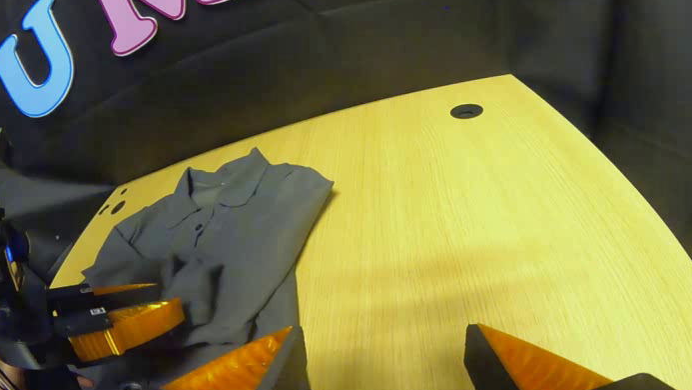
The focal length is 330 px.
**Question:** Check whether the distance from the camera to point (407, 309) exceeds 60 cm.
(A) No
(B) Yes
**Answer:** A

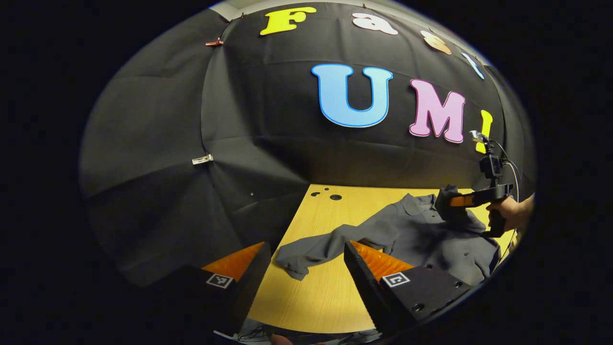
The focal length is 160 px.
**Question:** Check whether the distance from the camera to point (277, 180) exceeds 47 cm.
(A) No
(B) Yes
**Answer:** B

